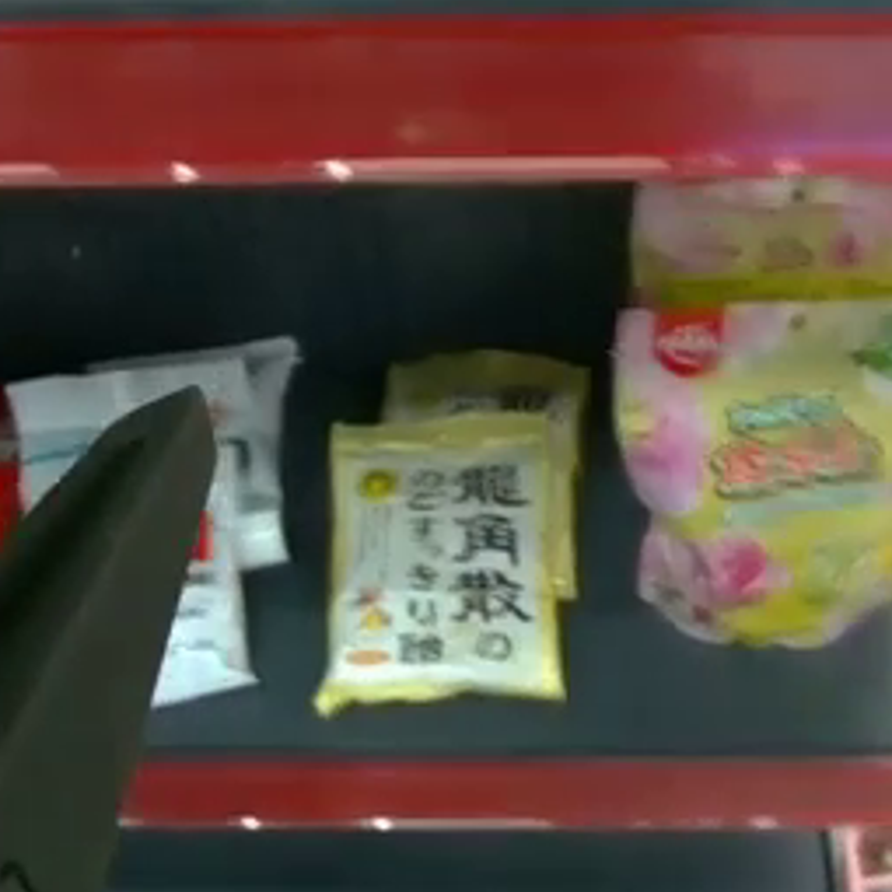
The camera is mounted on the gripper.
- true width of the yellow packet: 11.6cm
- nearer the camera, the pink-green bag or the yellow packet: The pink-green bag
